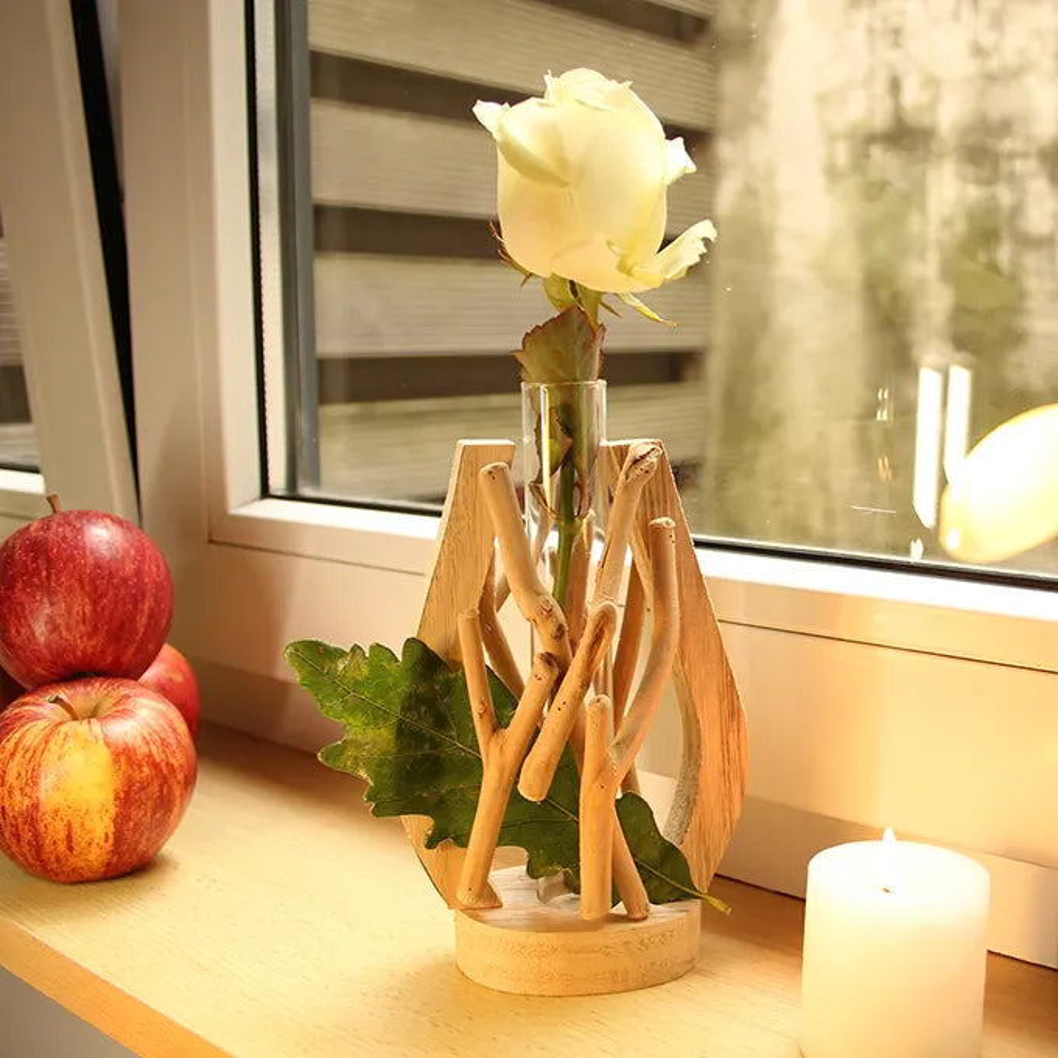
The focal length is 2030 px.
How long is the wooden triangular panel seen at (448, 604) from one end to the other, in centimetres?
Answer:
17.1 centimetres.
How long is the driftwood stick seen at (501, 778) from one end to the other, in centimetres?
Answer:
9.4 centimetres.
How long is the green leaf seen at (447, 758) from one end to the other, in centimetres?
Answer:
18.0 centimetres.
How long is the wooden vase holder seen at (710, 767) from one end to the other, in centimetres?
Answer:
20.3 centimetres.
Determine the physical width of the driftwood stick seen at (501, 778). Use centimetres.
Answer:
1.1 centimetres.
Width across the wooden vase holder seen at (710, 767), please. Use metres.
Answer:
0.130 metres.
